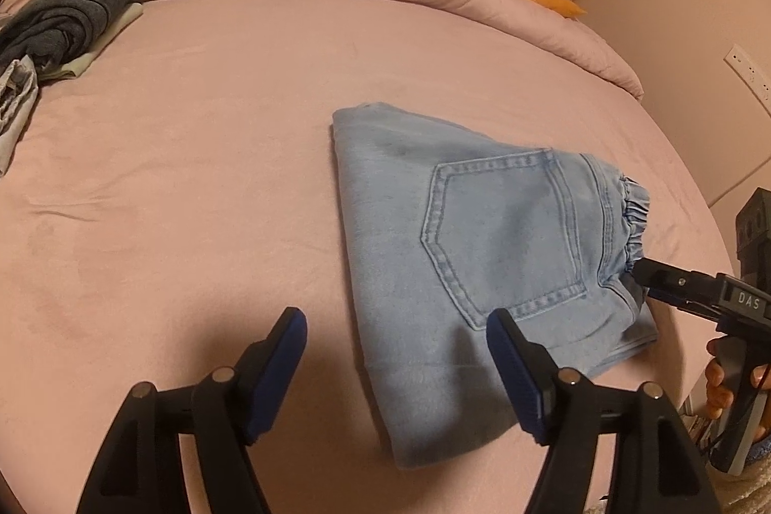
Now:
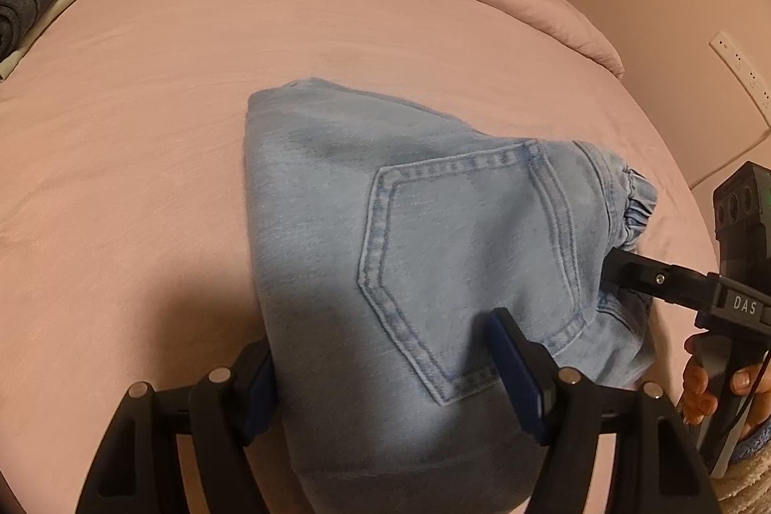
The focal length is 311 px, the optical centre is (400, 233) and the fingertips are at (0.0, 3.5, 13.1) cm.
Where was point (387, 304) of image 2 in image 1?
[440, 255]
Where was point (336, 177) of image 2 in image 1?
[407, 170]
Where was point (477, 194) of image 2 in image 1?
[507, 185]
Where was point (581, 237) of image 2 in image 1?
[581, 222]
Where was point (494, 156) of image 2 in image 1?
[520, 158]
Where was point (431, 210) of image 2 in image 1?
[474, 194]
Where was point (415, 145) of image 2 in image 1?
[462, 149]
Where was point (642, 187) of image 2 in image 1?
[635, 191]
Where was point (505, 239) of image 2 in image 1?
[527, 216]
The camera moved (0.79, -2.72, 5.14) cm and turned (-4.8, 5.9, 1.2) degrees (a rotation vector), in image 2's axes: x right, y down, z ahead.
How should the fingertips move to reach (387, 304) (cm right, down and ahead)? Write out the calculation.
In image 1: (440, 255)
Lens distortion: small
Without the rotation = (440, 255) rotated by (4.8, -5.9, -1.2) degrees = (408, 228)
Parallax in y = 228 - 304 = -76 px
Pixels from centre = 228 - 233 = -5 px
Depth = (focal length * move down - pixels from centre * move ahead) / parallax = (311 * (-2.72) - (-5) * 5.14) / (-76) = (-845.92 - (-25.7)) / (-76) = -820.22 / (-76) = 10.8 cm
Right of the camera = (x - centre x) * depth / focal length = (387 - 400) * 10.8 / 311 = -0.5 cm
Down from the camera = (y - centre y) * depth / focal length = (304 - 233) * 10.8 / 311 = 2.5 cm
Offset = (right, down, depth) - fingertips = (-0.5, 2.5, 10.8) - (0.0, 3.5, 13.1) = (-0.5, -1.0, -2.3) cm
Is that point where the fingertips would close? maybe
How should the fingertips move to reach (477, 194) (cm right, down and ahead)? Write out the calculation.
In image 1: (507, 185)
Lens distortion: small
Without the rotation = (507, 185) rotated by (4.8, -5.9, -1.2) degrees = (472, 158)
Parallax in y = 158 - 194 = -36 px
Pixels from centre = 158 - 233 = -75 px
Depth = (focal length * move down - pixels from centre * move ahead) / parallax = (311 * (-2.72) - (-75) * 5.14) / (-36) = (-845.92 - (-385.5)) / (-36) = -460.42 / (-36) = 12.8 cm
Right of the camera: about 3.3 cm
Down from the camera: about -1.7 cm
Offset = (right, down, depth) - fingertips = (3.3, -1.7, 12.8) - (0.0, 3.5, 13.1) = (3.3, -5.2, -0.3) cm
Is that point where the fingertips would close? no
